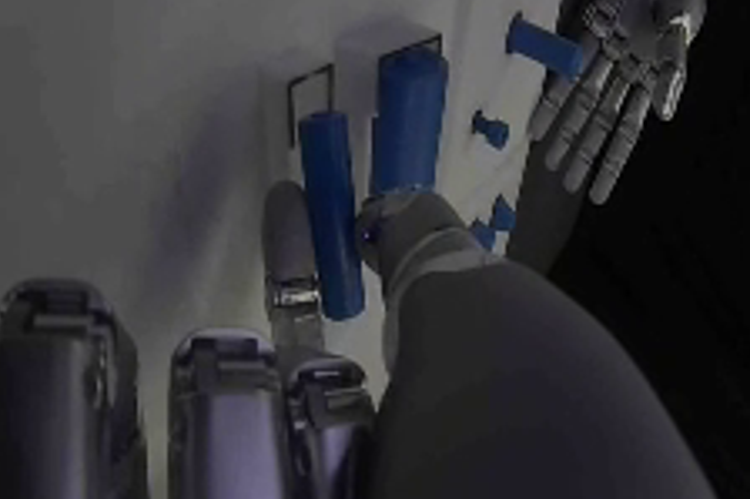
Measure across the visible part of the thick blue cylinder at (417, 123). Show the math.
Actual size ≈ 2.4 cm
Edge pixels: (377, 119), (440, 126)
Size in pixels = √((440 - 377)² + (126 - 119)²) = 63 px
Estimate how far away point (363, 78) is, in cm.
15.1
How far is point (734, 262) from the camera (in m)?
0.693
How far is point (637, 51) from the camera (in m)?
0.342
